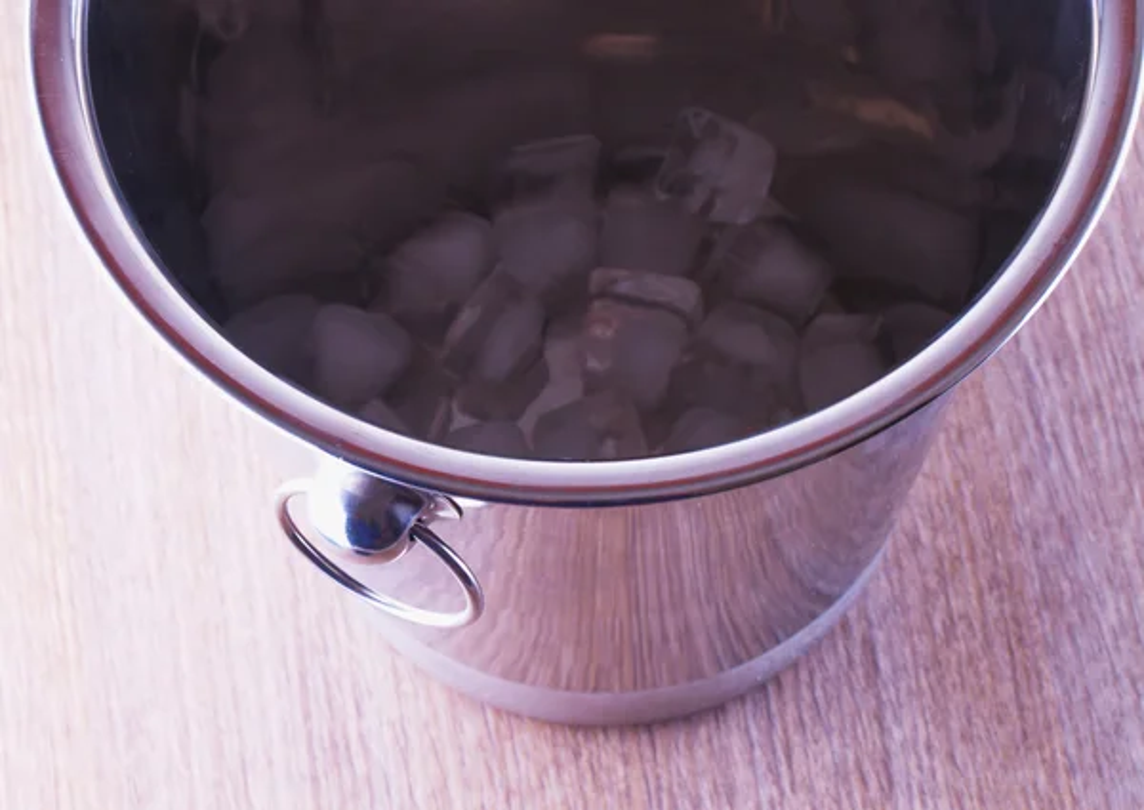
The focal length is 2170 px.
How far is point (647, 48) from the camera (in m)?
0.543
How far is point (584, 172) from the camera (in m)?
0.567
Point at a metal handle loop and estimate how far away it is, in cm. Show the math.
Position in the image: (374, 595)
Edges: (279, 519), (481, 612)
Size in the image = sqrt((481 - 279)^2 + (612 - 519)^2) = 222 px
Real size ≈ 4.3 cm
Distance from the camera = focal length * real size / size in the image = 2170 * 4.3 / 222 = 42.0 cm
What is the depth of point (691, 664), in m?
0.465
